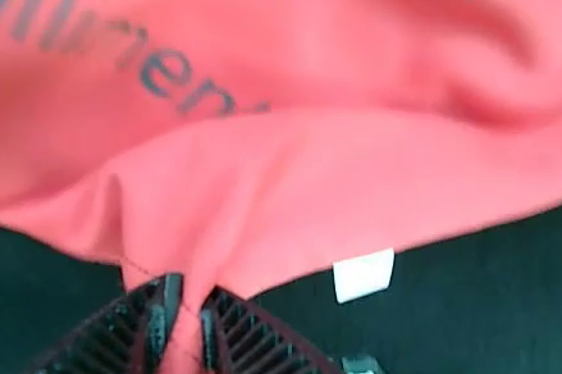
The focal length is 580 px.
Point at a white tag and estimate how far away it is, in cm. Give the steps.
Pixel: (364, 276)
Edges: (334, 284), (392, 269)
Apparent span = √((392 − 334)² + (284 − 269)²) = 60 px
Actual span ≈ 1.8 cm
Distance from the camera = focal length × actual span / apparent span = 580 × 1.8 / 60 = 17.4 cm
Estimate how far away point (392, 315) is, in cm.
18.6
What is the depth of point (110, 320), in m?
0.115
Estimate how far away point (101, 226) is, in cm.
15.3
